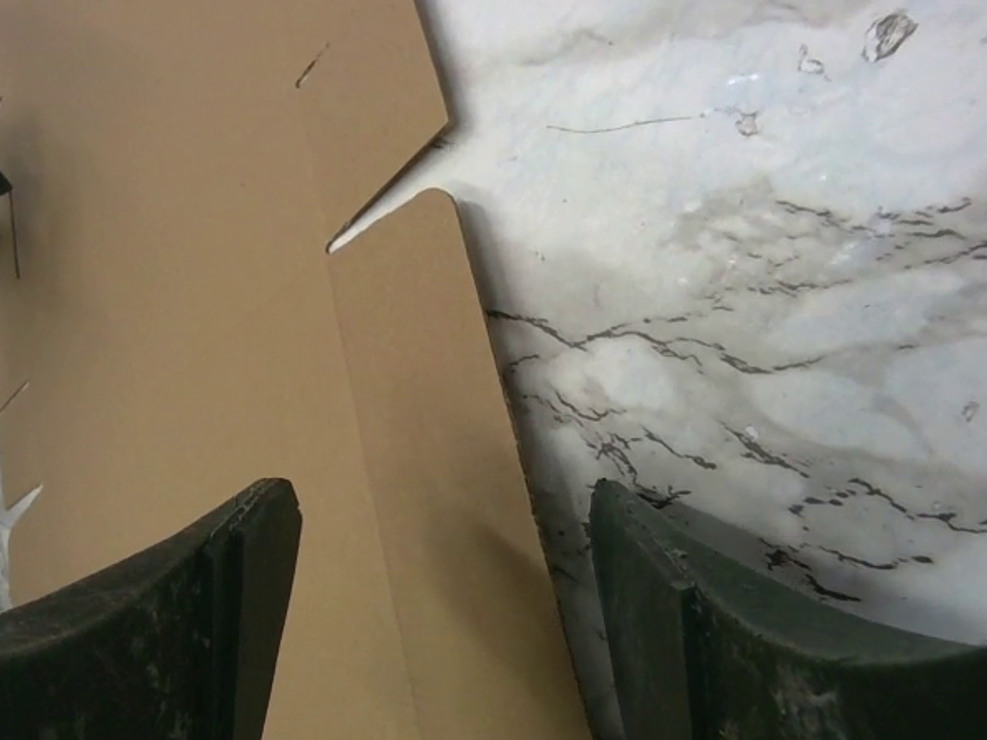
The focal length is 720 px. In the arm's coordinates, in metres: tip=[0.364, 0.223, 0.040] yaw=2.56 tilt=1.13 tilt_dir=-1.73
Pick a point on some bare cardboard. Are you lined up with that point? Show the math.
Bare cardboard: pixel (226, 355)
Going straight down, the gripper lands at: (516, 491)
Offset right in the image ≈ -0.127 m
Offset up in the image ≈ 0.047 m
Image right, in the arm's axes = (cos(yaw), sin(yaw)) = (cos(2.56), sin(2.56)) = (-0.836, 0.549)
Image up, in the arm's axes = (-sin(yaw), cos(yaw)) = (-0.549, -0.836)
Move = offset right × image right + offset up × image up = -0.127 × (-0.836, 0.549) + 0.047 × (-0.549, -0.836) = (0.080, -0.109) m
Goal = tip + move = (0.364, 0.223) + (0.080, -0.109) = (0.444, 0.114) m
Length of the move = √(0.080² + (-0.109)²) = 0.135 m
Lined up (within 0.02 m)? 0.135 ≥ 0.02, so no
